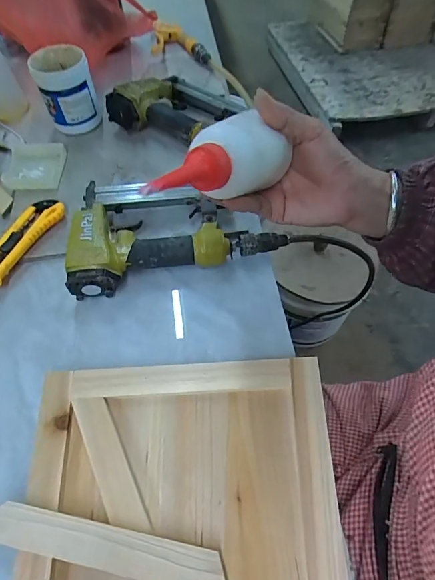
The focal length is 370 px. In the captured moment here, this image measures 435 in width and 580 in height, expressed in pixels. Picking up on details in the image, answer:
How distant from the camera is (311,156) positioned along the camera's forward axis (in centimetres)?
30.2

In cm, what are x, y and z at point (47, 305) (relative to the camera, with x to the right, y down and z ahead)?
(-19.0, 1.8, 41.8)

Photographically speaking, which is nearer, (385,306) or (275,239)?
(275,239)

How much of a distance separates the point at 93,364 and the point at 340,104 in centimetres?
160.0

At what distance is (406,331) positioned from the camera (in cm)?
114.9

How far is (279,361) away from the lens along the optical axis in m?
0.359

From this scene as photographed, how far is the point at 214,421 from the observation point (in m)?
0.336

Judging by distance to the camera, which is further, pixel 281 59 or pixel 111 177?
pixel 281 59

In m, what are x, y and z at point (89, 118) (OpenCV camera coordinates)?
(-0.192, -0.258, 0.562)

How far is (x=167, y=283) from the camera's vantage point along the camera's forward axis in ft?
1.412

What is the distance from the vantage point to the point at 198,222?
1.490 ft

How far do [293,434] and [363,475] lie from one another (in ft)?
0.254

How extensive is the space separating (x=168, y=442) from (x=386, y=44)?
208.8cm

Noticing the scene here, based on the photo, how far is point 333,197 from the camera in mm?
311

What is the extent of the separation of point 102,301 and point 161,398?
0.444 feet

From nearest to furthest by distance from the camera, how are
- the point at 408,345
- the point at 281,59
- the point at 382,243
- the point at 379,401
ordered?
the point at 382,243, the point at 379,401, the point at 408,345, the point at 281,59

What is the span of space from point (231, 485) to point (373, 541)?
4.69 inches

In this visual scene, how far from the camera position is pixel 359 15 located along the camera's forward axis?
140.3 cm

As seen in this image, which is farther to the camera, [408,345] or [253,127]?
[408,345]

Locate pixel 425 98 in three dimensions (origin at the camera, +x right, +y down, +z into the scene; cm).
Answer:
(92.0, -84.6, 165.1)

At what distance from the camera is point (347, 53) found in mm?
1658

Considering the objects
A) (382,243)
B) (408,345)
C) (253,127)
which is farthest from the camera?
(408,345)

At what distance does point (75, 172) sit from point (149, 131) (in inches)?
5.03
